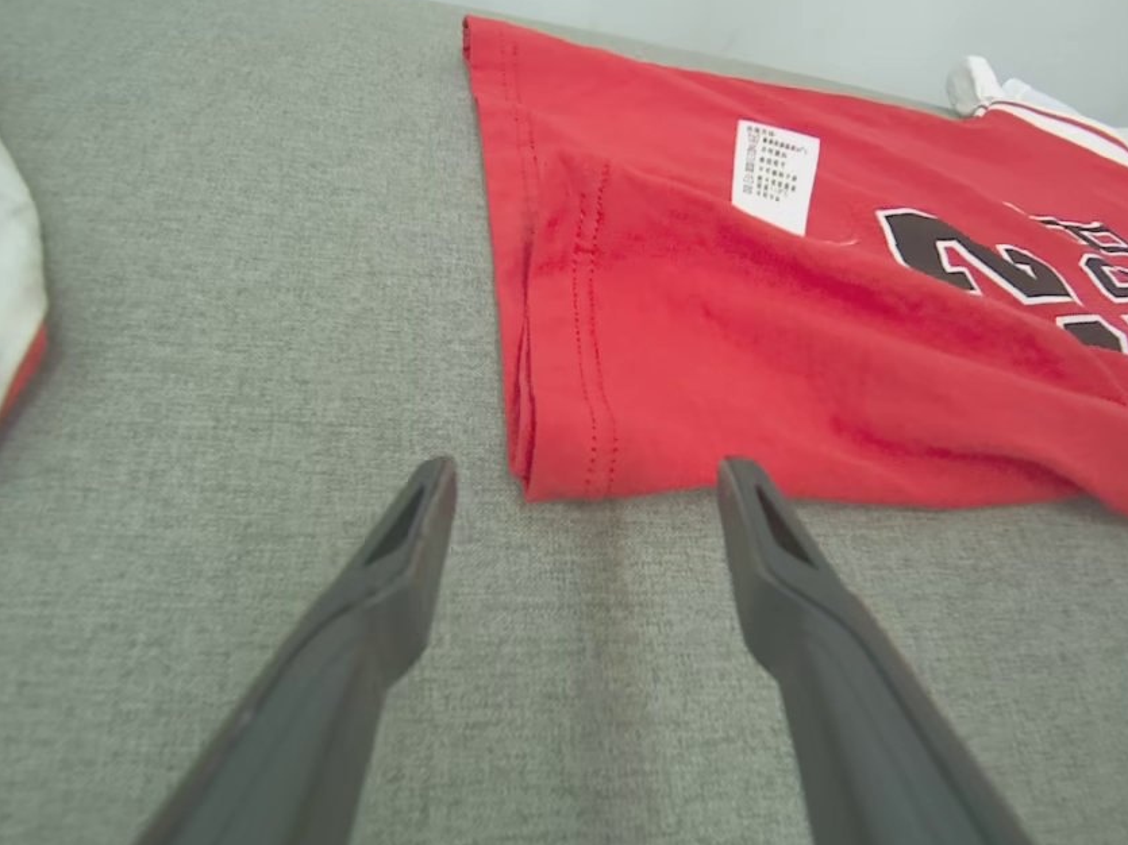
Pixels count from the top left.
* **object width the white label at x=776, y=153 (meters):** 0.023
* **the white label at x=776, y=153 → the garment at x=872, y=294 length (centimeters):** 4.8
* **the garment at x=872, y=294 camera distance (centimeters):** 18.5
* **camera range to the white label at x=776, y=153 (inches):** 7.2
